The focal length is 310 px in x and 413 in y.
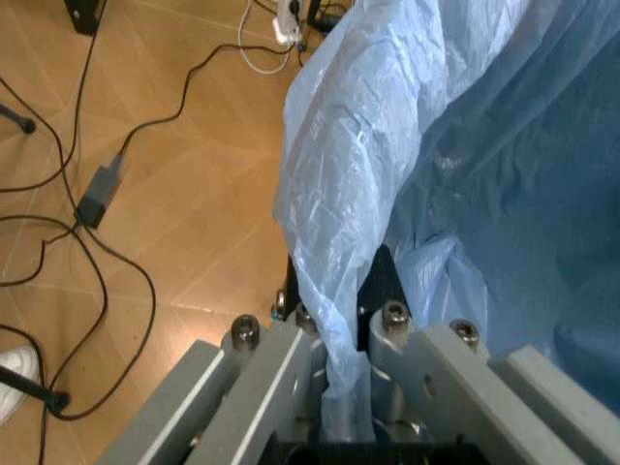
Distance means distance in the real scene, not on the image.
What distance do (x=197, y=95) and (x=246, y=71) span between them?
7.29 inches

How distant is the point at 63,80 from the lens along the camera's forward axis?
3.100 ft

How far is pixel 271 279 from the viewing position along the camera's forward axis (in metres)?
0.885

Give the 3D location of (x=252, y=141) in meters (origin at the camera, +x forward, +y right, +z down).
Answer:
(1.010, -0.178, -0.218)

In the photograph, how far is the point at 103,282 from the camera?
2.605ft

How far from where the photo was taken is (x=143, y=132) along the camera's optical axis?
3.102 feet

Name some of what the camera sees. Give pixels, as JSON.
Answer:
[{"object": "blue bag", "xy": [484, 144]}]

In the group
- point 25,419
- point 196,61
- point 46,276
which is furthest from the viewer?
point 196,61

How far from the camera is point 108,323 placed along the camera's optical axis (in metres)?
0.767

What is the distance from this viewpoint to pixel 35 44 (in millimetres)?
967

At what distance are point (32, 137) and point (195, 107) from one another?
44.2 centimetres

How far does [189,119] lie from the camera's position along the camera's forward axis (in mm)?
989

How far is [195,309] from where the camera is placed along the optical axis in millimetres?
819

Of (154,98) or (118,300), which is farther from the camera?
(154,98)

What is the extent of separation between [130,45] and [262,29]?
451 mm

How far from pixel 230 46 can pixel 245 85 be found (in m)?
0.139

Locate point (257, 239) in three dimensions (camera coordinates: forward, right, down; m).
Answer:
(0.912, -0.146, 0.016)
